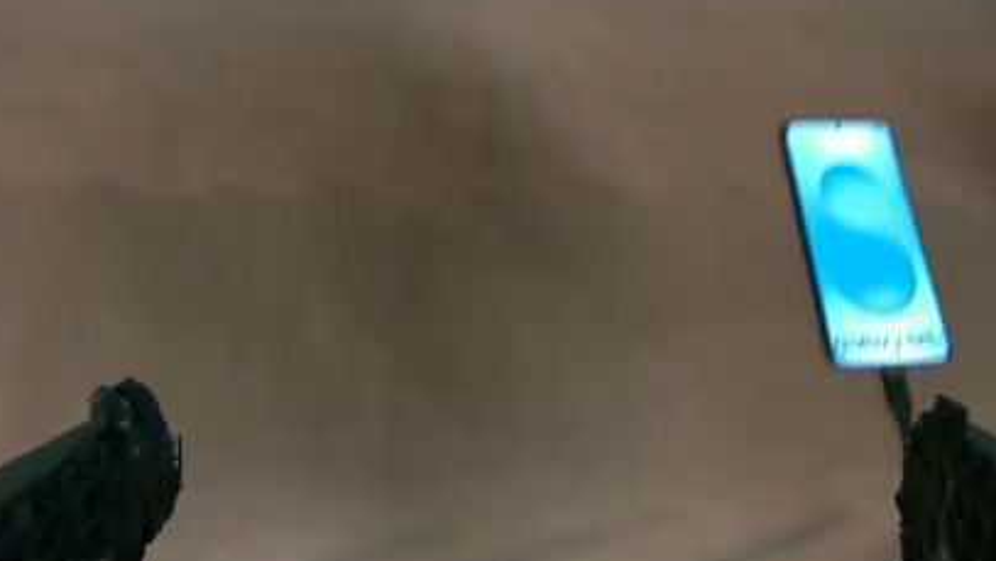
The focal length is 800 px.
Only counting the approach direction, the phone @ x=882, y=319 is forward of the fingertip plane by 31cm.
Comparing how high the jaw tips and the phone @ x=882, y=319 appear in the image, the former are lower.
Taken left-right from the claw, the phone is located 20cm to the right.
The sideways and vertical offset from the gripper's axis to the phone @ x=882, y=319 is 20cm to the right and 21cm down.
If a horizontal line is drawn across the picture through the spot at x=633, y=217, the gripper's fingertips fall below it.
